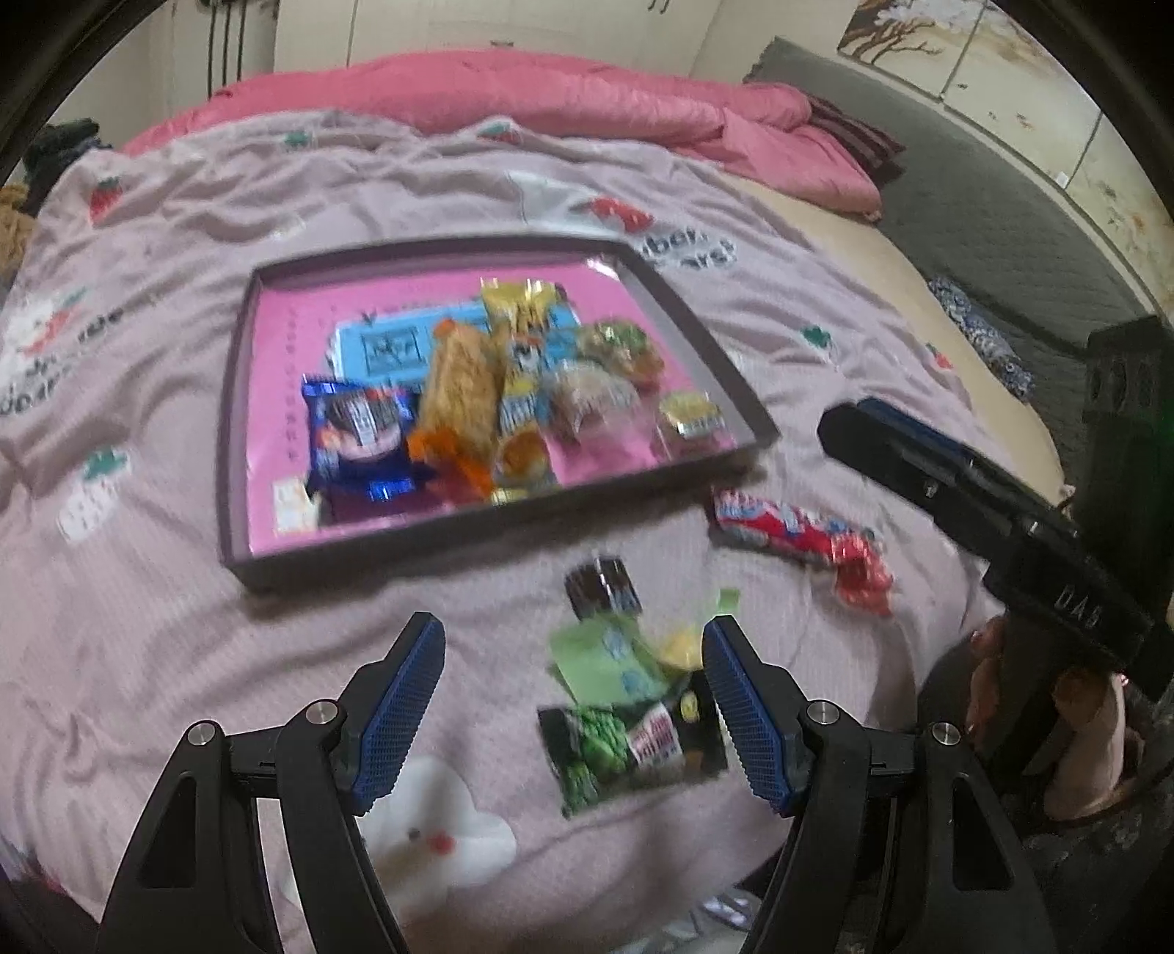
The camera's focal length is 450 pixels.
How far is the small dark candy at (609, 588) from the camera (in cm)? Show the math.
Real size ≈ 3.0 cm
Edges: (570, 605), (631, 580)
Size in the image = √((631 - 570)² + (605 - 580)²) = 66 px
Distance from the camera = focal length · real size / size in the image = 450 · 3.0 / 66 = 20.5 cm
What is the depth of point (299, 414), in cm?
21.1
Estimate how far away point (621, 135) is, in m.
0.63
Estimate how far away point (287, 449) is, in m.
0.20
